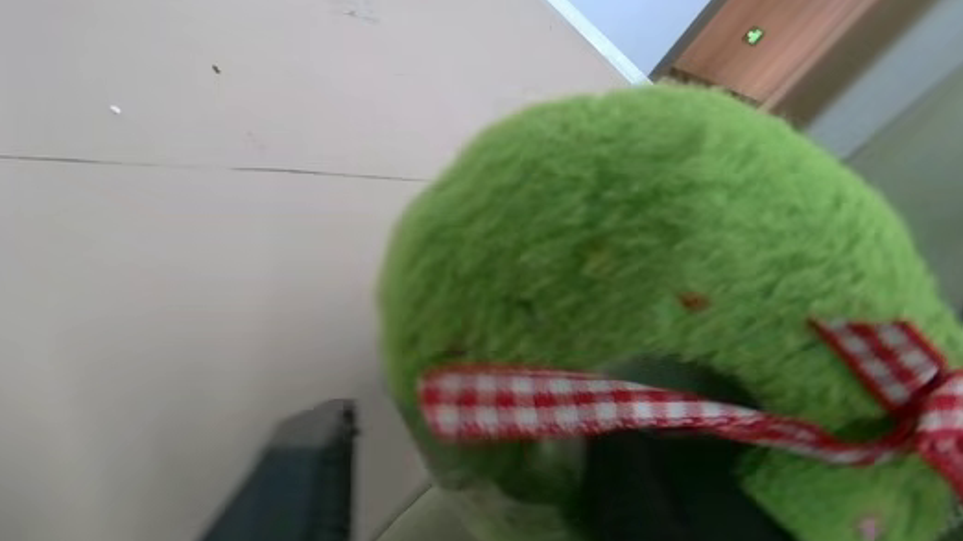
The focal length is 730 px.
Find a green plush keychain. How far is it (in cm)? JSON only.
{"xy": [626, 233], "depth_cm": 8.0}
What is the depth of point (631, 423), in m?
0.084
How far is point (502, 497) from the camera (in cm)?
9.7
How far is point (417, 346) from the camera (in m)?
0.087
